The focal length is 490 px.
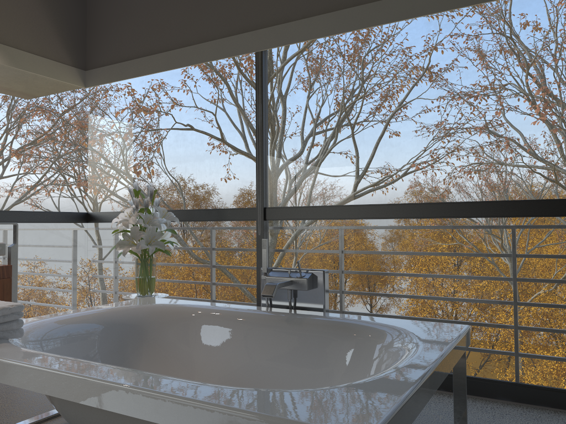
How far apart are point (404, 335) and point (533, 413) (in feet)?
3.31

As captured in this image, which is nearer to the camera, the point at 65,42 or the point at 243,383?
the point at 243,383

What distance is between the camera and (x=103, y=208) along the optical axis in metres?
6.72

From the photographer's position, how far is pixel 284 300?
2.71 metres

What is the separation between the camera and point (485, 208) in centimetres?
272

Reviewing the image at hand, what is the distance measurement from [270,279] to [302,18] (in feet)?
5.84

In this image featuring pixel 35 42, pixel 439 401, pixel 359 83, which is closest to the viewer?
pixel 439 401

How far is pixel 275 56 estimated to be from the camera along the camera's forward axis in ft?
18.5

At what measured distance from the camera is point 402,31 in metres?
5.05

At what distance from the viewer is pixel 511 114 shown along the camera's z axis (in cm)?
435

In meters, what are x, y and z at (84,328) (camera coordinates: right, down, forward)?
(-1.01, 0.62, 2.50)

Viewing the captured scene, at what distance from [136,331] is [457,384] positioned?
1.66 m

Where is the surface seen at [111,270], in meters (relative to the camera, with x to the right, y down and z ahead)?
(-2.25, 0.84, 6.46)

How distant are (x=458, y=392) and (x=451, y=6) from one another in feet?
6.82

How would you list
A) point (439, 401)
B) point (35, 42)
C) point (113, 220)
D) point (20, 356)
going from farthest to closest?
point (35, 42) → point (113, 220) → point (439, 401) → point (20, 356)

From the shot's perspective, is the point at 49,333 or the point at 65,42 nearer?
the point at 49,333

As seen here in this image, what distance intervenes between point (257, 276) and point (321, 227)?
10.2 feet

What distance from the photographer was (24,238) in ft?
19.6

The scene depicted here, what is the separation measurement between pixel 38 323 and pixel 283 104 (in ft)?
47.5

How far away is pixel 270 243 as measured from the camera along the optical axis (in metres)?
16.1

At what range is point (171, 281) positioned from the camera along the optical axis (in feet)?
25.3

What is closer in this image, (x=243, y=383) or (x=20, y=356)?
(x=20, y=356)

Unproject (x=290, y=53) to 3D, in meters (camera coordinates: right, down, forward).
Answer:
(0.08, -1.71, 5.46)
